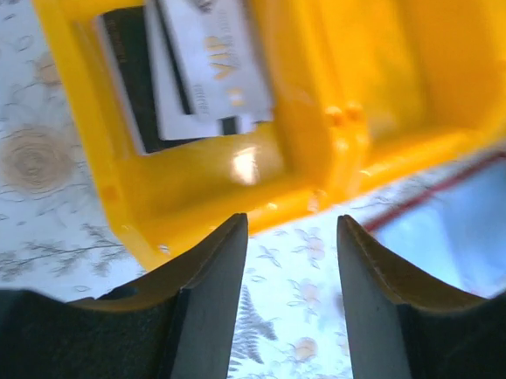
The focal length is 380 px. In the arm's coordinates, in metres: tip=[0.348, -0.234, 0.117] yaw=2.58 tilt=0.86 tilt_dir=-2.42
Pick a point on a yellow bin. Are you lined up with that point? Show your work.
Yellow bin: at (415, 65)
Going straight down, the gripper lands at: (249, 195)
Offset right in the picture ≈ 0.132 m
Offset up in the picture ≈ 0.093 m
Picture right, in the arm's axes = (cos(yaw), sin(yaw)) = (cos(2.58), sin(2.58)) = (-0.846, 0.533)
Picture up, in the arm's axes = (-sin(yaw), cos(yaw)) = (-0.533, -0.846)
Move = offset right × picture right + offset up × picture up = 0.132 × (-0.846, 0.533) + 0.093 × (-0.533, -0.846) = (-0.161, -0.008) m
Target = tip + move = (0.348, -0.234) + (-0.161, -0.008) = (0.187, -0.242) m
Distance to move = √((-0.161)² + (-0.008)²) = 0.161 m
Lined up (within 0.02 m)? 0.161 ≥ 0.02, so no
